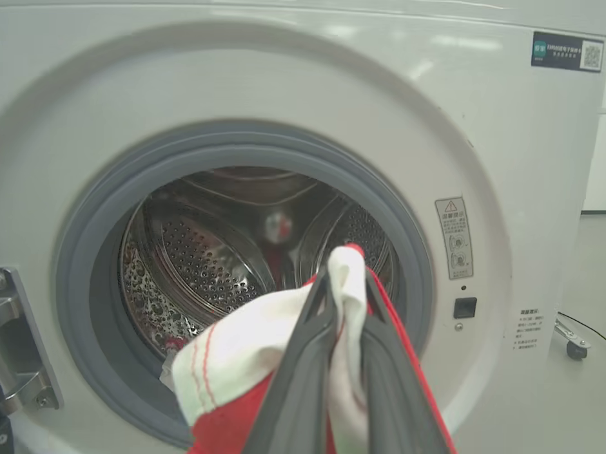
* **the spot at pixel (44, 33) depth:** 7.6in
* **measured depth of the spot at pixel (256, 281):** 25.2in
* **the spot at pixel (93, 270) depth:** 10.7in
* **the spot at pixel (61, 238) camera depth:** 10.3in
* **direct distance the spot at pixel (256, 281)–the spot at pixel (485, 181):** 19.3in
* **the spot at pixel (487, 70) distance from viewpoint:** 8.1in
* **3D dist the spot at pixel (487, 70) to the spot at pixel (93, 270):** 13.3in
